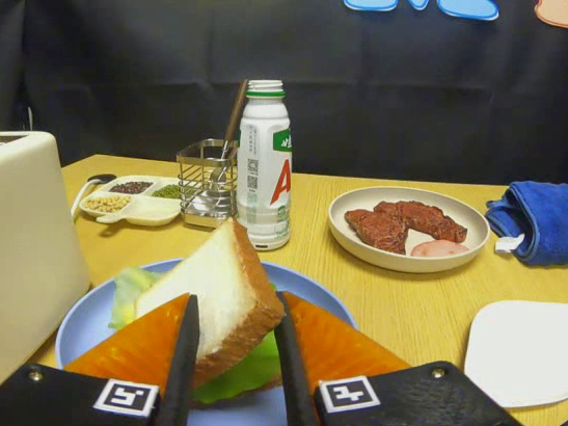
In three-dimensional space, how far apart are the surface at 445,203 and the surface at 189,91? 574 mm
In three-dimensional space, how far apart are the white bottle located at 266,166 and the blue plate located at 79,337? 266 mm
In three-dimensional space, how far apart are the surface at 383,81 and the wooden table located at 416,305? 529 mm
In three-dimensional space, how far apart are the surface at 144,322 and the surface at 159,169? 617 mm
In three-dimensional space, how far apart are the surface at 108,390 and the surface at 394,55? 729 mm
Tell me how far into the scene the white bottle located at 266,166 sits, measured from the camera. 359 mm
